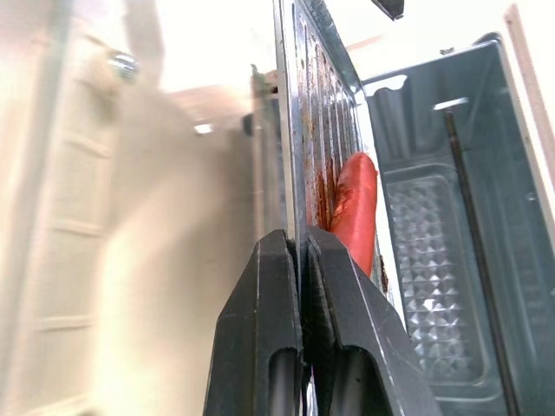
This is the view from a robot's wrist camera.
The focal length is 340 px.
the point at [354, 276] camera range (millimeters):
70
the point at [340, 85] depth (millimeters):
219
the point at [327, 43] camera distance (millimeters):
183
